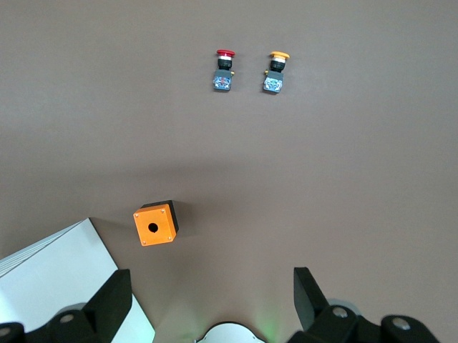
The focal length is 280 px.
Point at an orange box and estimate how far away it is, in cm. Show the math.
Position in the image: (154, 218)
Opposite edges: (137, 228), (176, 219)
Span in the image = sqrt((176 - 137)^2 + (228 - 219)^2) = 40 px
Actual span: about 8.6 cm
Distance = focal length * actual span / span in the image = 280 * 8.6 / 40 = 60.2 cm
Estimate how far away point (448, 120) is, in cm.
58.9
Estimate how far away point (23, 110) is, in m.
0.617
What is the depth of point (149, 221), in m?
0.595
